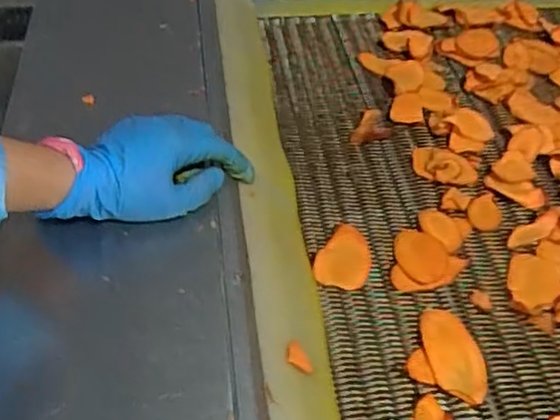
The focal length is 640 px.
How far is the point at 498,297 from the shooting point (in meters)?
0.524

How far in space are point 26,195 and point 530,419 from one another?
0.390 metres

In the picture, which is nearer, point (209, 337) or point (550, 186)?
point (209, 337)

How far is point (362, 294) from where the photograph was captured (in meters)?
0.532

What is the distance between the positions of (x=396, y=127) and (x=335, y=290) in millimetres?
217

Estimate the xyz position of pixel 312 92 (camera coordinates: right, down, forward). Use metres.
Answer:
(0.037, -0.132, 0.725)

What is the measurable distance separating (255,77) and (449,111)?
0.719 feet

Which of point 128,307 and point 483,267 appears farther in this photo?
point 483,267

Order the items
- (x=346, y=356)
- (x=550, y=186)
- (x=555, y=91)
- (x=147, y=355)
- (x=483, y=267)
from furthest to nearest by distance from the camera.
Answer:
(x=555, y=91) → (x=550, y=186) → (x=483, y=267) → (x=346, y=356) → (x=147, y=355)

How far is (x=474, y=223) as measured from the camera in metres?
0.582

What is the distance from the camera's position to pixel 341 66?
773 mm

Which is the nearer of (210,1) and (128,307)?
(128,307)

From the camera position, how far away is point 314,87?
0.728m

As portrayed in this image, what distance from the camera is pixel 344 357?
49.3 cm

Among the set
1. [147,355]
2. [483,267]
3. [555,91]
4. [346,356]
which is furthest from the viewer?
[555,91]

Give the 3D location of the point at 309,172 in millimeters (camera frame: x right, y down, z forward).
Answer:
(30, -38, 653)

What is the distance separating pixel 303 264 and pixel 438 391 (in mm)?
146

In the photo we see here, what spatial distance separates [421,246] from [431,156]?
0.421 ft

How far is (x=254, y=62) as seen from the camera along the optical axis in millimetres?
765

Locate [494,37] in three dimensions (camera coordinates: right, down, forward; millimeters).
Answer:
(261, -210, 789)

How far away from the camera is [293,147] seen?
67.5 centimetres

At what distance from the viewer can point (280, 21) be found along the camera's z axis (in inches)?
33.27

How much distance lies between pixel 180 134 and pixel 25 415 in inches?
9.28
